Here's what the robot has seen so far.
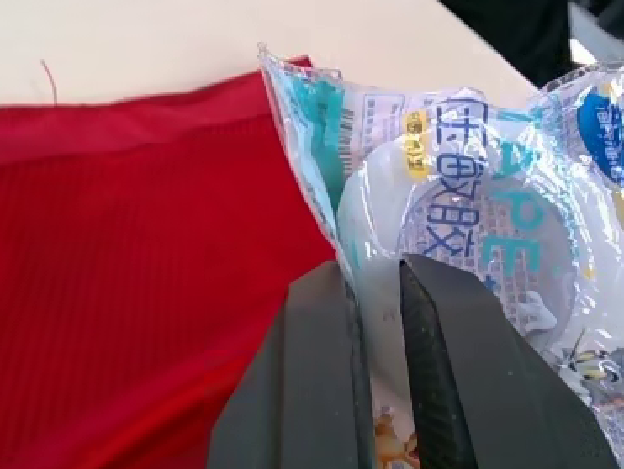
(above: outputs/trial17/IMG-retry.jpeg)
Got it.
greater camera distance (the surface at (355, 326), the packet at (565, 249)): the packet at (565, 249)
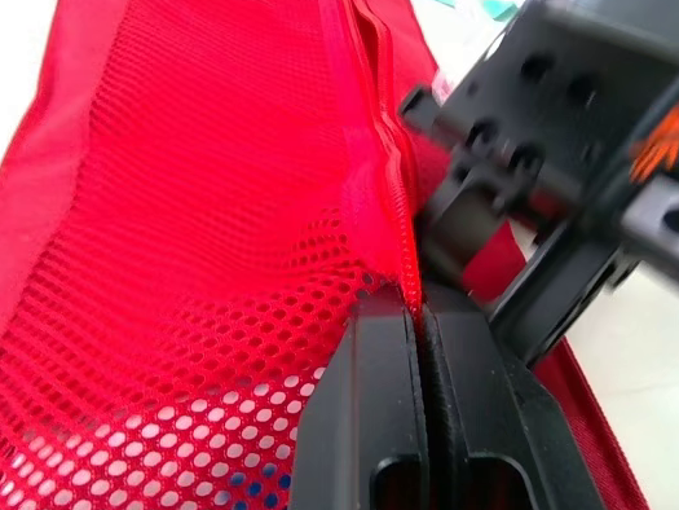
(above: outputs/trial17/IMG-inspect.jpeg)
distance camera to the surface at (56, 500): 0.10 meters
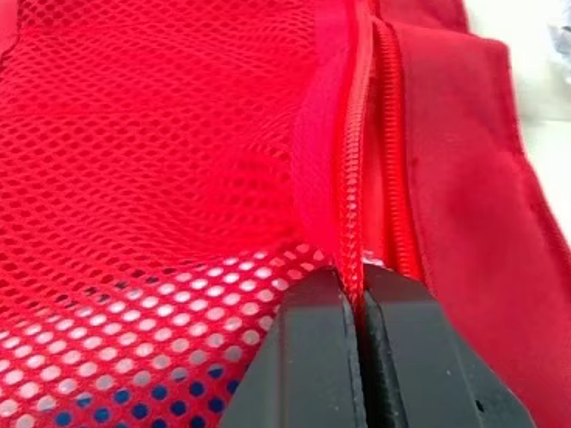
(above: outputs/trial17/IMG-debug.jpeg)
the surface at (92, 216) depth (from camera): 0.12 meters
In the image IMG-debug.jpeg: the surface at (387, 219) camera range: 0.12 meters
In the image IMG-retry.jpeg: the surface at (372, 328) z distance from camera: 0.11 meters
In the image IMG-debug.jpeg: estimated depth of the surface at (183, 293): 0.10 meters
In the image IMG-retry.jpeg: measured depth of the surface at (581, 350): 0.11 meters
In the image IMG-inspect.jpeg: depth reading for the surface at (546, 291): 0.10 meters
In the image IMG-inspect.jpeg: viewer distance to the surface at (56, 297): 0.13 meters
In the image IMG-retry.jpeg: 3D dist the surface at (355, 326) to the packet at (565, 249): 0.05 meters
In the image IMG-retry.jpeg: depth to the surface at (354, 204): 0.11 meters
